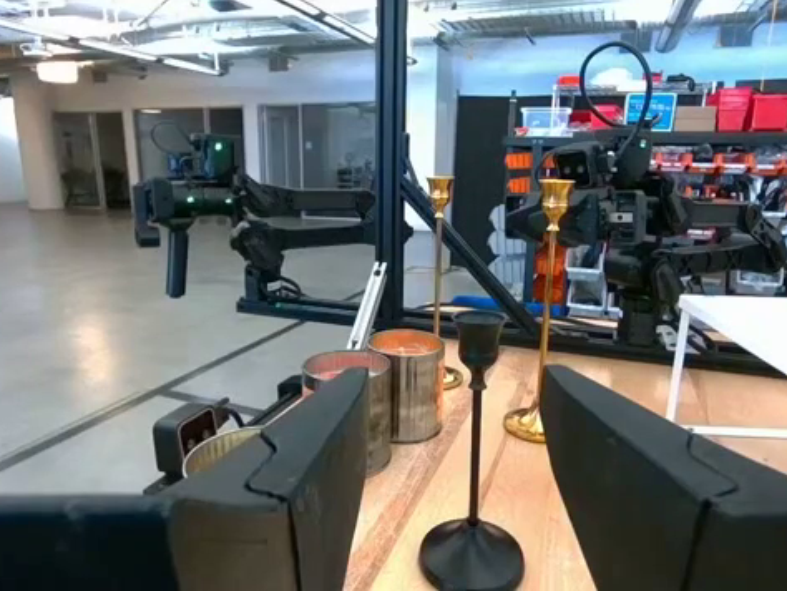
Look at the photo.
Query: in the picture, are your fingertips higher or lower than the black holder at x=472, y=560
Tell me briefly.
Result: In the picture, the fingertips appear higher than the black holder at x=472, y=560.
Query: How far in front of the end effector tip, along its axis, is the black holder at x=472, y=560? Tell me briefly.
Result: 6.5 in ahead.
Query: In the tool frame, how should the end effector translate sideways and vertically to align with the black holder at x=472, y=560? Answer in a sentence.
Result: It's 1.3 in to the right and 8.7 in down.
